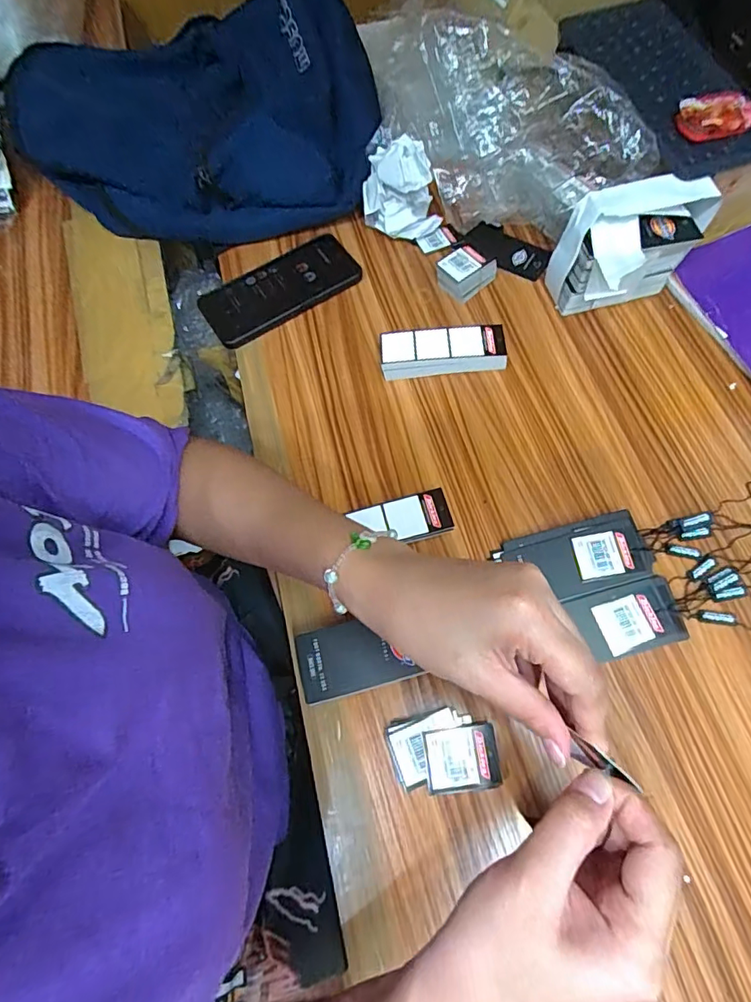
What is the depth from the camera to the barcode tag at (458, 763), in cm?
34.9
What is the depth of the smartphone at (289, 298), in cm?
53.8
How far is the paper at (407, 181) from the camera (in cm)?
53.5
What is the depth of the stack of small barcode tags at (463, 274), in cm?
52.6
